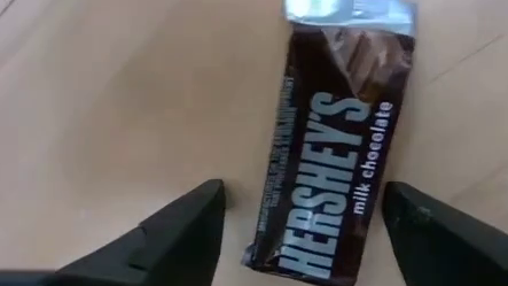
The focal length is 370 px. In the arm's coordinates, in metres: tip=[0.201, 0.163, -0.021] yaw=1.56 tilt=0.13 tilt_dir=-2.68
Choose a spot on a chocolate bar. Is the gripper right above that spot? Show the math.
Chocolate bar: at (333, 187)
Where the gripper would land: (311, 198)
Offset right in the picture: about 0.005 m
Offset up in the picture: about 0.009 m
Picture right, in the arm's axes = (cos(yaw), sin(yaw)) = (cos(1.56), sin(1.56)) = (0.011, 1.000)
Picture up, in the arm's axes = (-sin(yaw), cos(yaw)) = (-1.000, 0.011)
Move = offset right * picture right + offset up * picture up = 0.005 * (0.011, 1.000) + 0.009 * (-1.000, 0.011) = (-0.009, 0.005) m
Goal = tip + move = (0.201, 0.163) + (-0.009, 0.005) = (0.192, 0.168) m
Distance to move = sqrt((-0.009)^2 + 0.005^2) = 0.010 m
Lined up (within 0.02 m)? 0.010 < 0.02, so yes
